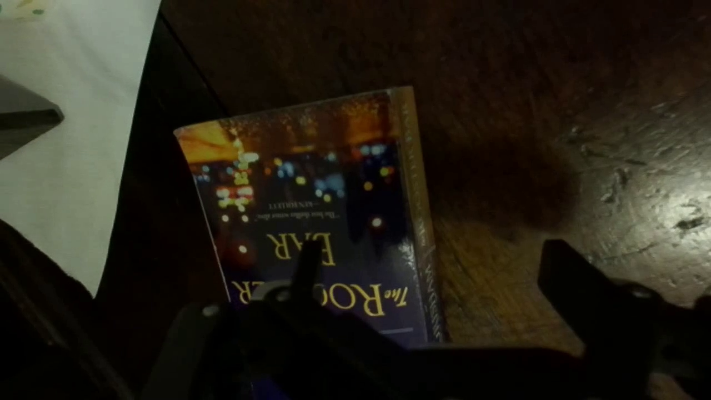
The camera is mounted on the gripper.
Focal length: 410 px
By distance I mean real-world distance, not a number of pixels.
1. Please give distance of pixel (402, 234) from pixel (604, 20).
around 11.1 centimeters
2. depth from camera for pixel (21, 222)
around 29.4 centimeters
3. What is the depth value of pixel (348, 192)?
around 17.2 centimeters
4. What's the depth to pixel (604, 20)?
around 15.3 centimeters
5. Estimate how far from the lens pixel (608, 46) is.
around 15.5 centimeters
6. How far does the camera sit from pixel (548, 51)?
around 16.1 centimeters
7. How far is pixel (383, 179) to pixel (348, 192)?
around 1.6 centimeters
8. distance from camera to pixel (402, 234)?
around 17.2 centimeters
